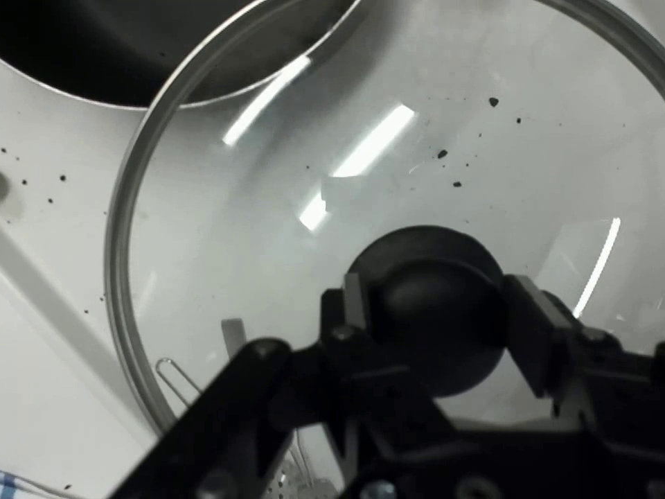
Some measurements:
The image puts the black pot near (97, 48) at a depth of 12.6 inches.
The lid near (255, 242) and the black pot near (97, 48) are 6.2 inches apart.
The distance from the camera to the spot at (179, 302) is 14.7 inches.
Comparing the spot at (199, 165) with the spot at (460, 378), the nearer to the camera is the spot at (460, 378).
As far as I can tell, the lid near (255, 242) is 14.1 inches from the camera.
Depth-wise, the spot at (86, 133) exceeds the spot at (217, 30) by 5.8 inches.
The spot at (256, 201) lies at roughly 13.9 inches from the camera.
